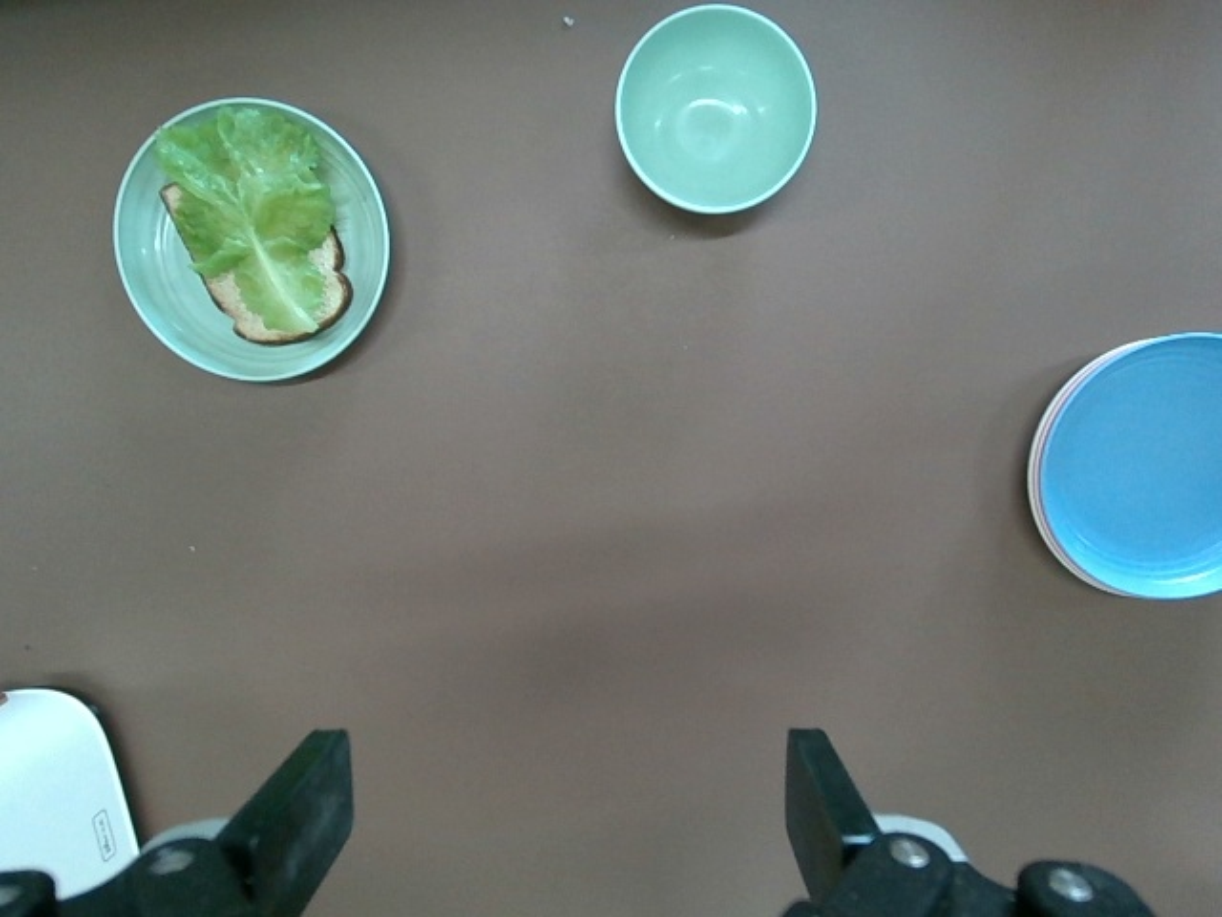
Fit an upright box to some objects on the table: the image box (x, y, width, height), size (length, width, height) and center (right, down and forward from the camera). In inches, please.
light green plate: [113, 97, 277, 285], [8.1, 7.7, 0.7], [-10.4, -6.4, 21.7] in

